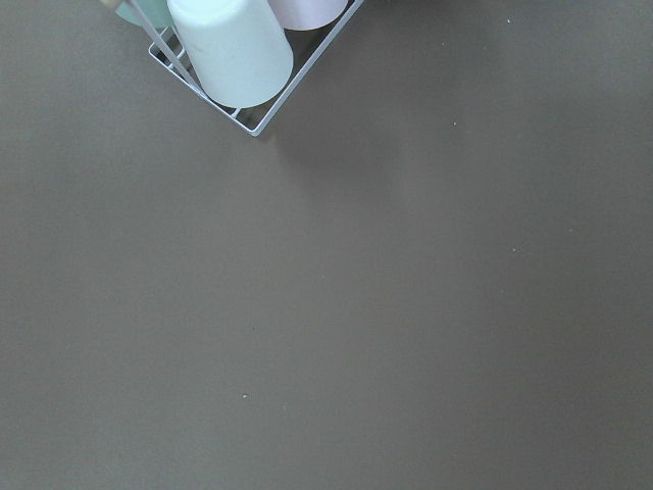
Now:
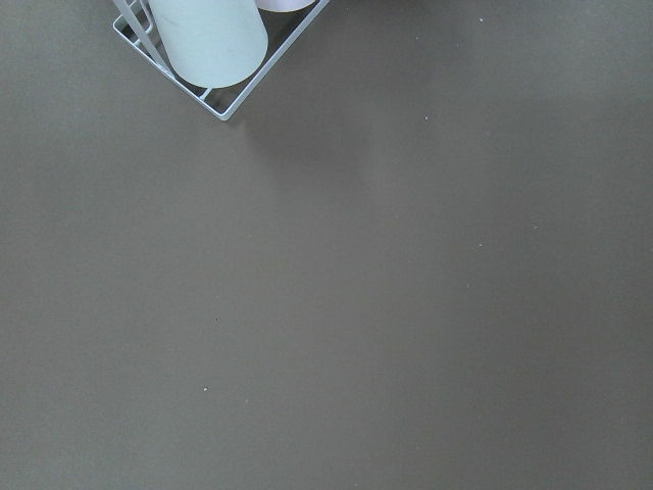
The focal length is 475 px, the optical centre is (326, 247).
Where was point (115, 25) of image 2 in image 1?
[150, 50]
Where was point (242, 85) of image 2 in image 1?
[270, 102]
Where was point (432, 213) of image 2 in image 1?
[463, 219]
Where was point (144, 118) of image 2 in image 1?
[180, 137]
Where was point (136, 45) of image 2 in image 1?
[170, 68]
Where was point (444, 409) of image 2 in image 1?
[480, 416]
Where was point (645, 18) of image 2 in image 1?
out of view
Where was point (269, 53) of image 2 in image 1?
[296, 69]
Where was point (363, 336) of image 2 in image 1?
[397, 343]
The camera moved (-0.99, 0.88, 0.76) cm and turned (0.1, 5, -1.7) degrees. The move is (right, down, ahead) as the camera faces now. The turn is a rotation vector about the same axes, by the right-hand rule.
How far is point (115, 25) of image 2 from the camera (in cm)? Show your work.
In image 1: (150, 50)
Lens distortion: small
With the camera's turn undone = (150, 50) rotated by (-0.1, -5, 1.7) degrees = (108, 38)
Disparity in y = 38 − 25 = 13 px
Pixels from centre = 38 − 247 = -209 px
Depth = (focal length × move down − pixels from centre × move ahead) / disparity = (475 × 0.88 − (-209) × 0.76) / 13 = (418 − (-158.84)) / 13 = 576.84 / 13 = 44.4 cm
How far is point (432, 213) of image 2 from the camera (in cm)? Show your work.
In image 1: (463, 219)
Lens distortion: small
With the camera's turn undone = (463, 219) rotated by (-0.1, -5, 1.7) degrees = (420, 224)
Disparity in x = 420 − 432 = -12 px
Pixels from centre = 420 − 326 = 94 px
Depth = (focal length × move right − pixels from centre × move ahead) / disparity = (475 × (-0.99) − 94 × 0.76) / (-12) = (-470.25 − 71.44) / (-12) = -541.69 / (-12) = 45.1 cm
